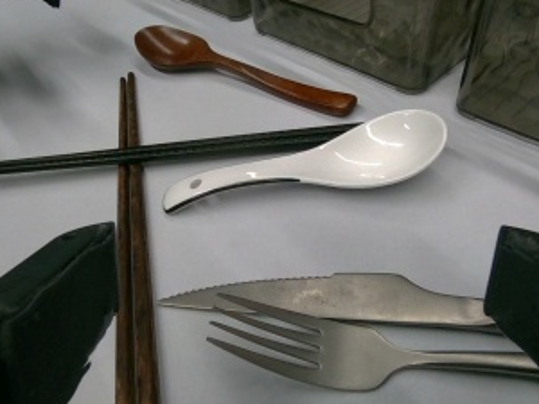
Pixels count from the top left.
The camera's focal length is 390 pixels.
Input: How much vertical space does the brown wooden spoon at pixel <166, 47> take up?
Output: 0.022 m
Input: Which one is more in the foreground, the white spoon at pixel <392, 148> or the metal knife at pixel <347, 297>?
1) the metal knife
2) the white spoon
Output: 1
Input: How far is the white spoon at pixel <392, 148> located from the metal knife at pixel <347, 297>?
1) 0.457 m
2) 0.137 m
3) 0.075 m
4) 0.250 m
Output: 3
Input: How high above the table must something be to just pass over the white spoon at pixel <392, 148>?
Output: 0.021 m
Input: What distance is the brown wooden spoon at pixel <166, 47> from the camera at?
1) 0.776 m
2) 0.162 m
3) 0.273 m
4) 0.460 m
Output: 3
